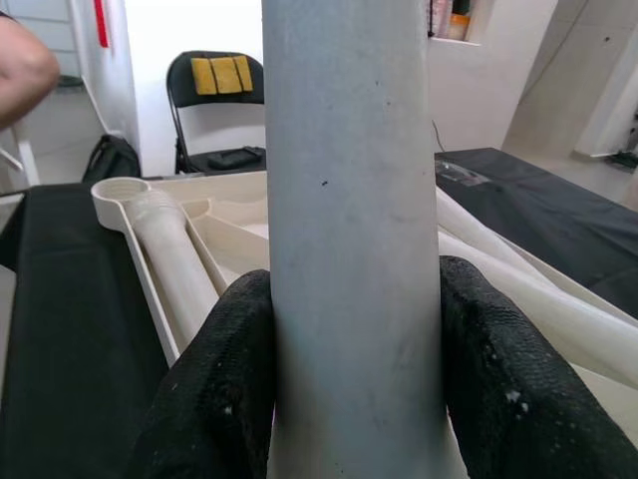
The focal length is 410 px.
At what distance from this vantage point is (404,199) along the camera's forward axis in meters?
0.074

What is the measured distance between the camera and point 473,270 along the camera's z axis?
0.084m

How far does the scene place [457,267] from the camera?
85mm

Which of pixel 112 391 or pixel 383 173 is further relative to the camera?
pixel 112 391

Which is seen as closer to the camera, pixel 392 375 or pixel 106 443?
pixel 392 375

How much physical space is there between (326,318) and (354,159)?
0.029 m

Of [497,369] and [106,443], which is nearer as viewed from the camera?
[497,369]

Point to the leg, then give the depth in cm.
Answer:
(348, 239), 7.2 cm

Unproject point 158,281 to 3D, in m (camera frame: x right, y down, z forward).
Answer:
(-0.114, 0.033, 0.285)

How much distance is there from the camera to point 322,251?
0.074 metres

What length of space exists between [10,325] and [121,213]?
0.362 ft

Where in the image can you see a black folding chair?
(204,99)

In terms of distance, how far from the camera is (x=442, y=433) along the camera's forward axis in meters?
0.076

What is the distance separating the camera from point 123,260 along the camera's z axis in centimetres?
32.6

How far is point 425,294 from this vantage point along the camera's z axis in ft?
0.248

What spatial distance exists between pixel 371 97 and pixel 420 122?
0.039 ft

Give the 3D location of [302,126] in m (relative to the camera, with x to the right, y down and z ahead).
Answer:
(-0.003, -0.020, 0.076)

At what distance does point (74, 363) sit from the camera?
243mm
